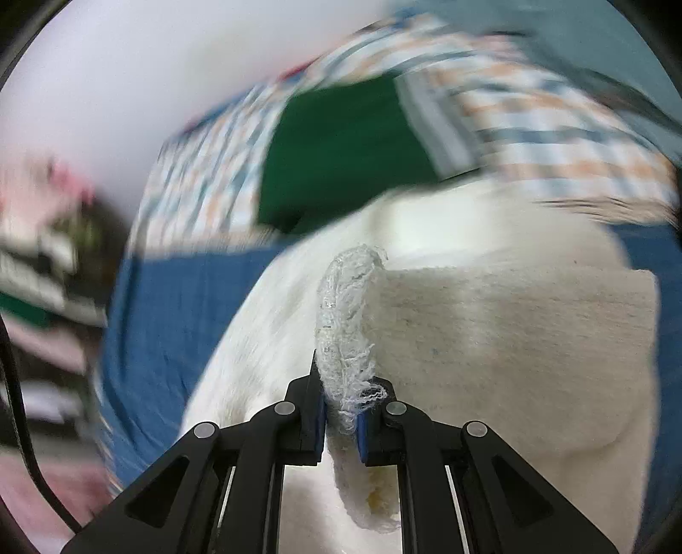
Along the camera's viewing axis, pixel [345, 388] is 8.6 centimetres out.
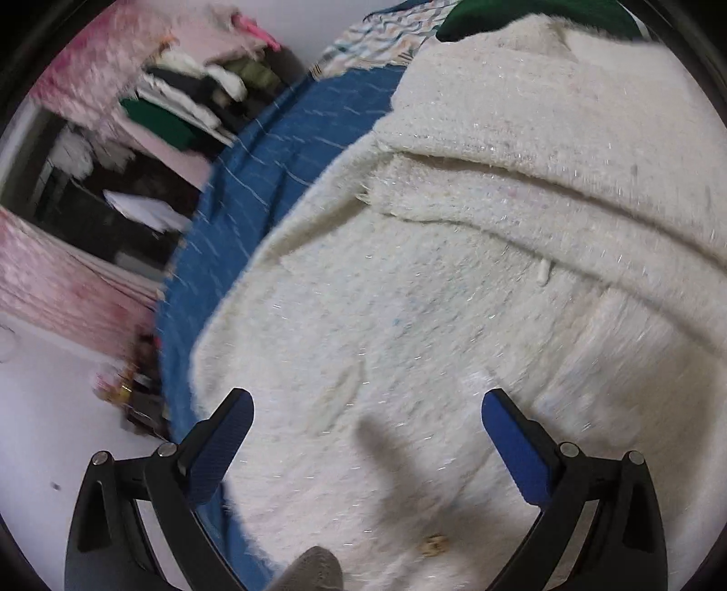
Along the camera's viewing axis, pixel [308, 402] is 15.9 centimetres out.
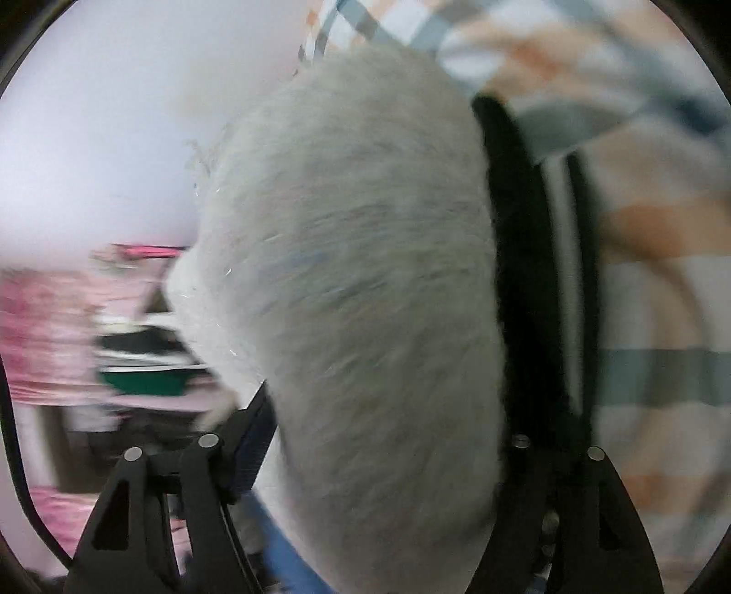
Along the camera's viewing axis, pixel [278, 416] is 9.6 centimetres out.
